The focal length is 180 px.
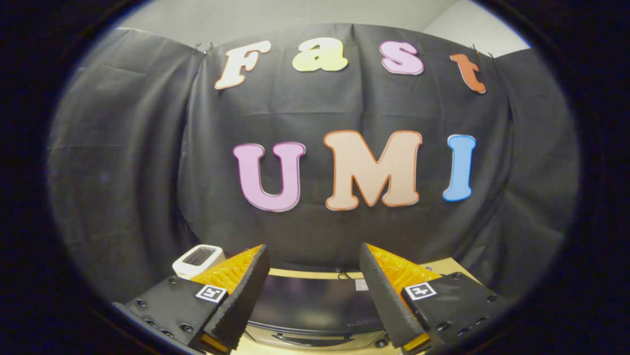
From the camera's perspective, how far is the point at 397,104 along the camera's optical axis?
579 mm

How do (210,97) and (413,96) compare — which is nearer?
(413,96)

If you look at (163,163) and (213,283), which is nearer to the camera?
(213,283)

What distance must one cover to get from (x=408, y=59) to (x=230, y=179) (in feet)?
3.182

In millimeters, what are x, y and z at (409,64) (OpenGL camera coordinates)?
(400, 548, -547)

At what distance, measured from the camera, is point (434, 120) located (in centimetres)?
56.5

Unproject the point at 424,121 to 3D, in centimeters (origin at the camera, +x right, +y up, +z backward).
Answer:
(41.7, 24.4, -57.2)

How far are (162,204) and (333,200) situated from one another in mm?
787

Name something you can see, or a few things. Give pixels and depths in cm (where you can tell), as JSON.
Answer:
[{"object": "toaster oven", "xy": [313, 302]}, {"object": "black cloth wall", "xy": [124, 163]}, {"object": "small white toaster-like appliance", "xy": [197, 259], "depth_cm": 46.0}]

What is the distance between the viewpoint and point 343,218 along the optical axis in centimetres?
65.9

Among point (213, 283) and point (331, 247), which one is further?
point (331, 247)

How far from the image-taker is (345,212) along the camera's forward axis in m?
0.655

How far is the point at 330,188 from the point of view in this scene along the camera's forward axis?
25.62 inches

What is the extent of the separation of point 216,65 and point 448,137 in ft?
3.816

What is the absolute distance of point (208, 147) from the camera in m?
0.706

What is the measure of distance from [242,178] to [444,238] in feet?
3.036

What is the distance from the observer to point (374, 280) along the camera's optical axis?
94 millimetres

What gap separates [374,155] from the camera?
612 mm
